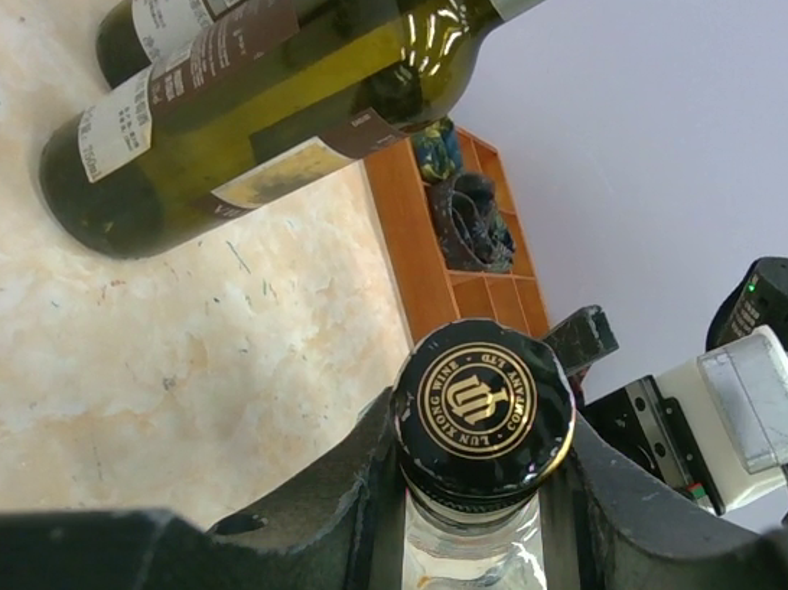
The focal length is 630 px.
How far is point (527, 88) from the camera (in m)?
0.771
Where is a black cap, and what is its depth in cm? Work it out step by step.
Location: (481, 408)
Opposite edges: (399, 433), (574, 402)
Size in pixels = sqrt((574 - 399)**2 + (433 - 402)**2) = 178 px
Physical size ~ 2.7 cm
Depth = focal length * physical size / size in pixels = 630 * 2.7 / 178 = 9.6 cm
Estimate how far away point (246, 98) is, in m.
0.238
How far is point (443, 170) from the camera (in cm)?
59.8
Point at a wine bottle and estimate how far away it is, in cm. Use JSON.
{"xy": [285, 94], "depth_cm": 23.5}
